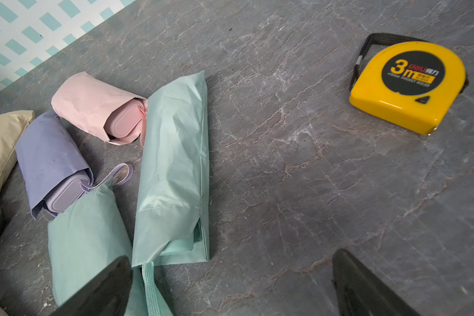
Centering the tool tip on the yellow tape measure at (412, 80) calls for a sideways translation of 13 cm to the right.
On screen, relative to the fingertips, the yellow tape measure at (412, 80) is higher.
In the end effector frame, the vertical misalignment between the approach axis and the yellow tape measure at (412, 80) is 7 cm up.
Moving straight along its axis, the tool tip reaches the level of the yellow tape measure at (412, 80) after 9 cm.
